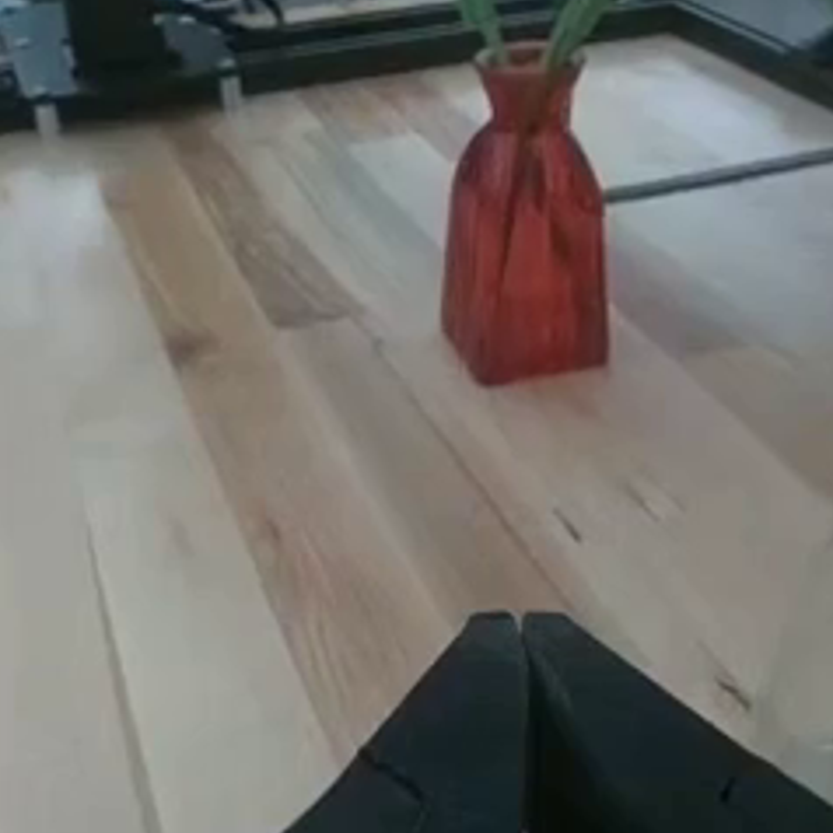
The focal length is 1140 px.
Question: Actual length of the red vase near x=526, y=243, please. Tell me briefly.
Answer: 11.3 centimetres, roughly.

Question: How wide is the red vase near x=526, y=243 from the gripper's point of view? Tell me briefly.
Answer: Approximately 5.4 centimetres.

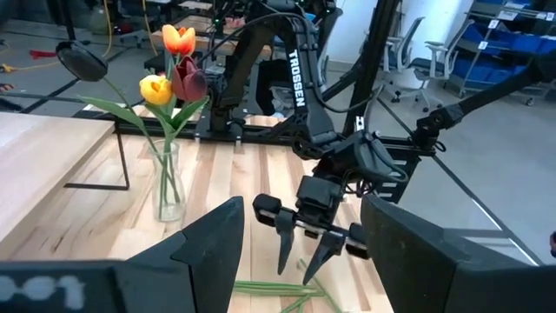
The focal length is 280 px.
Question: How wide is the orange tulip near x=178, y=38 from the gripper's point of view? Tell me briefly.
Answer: Approximately 4.6 centimetres.

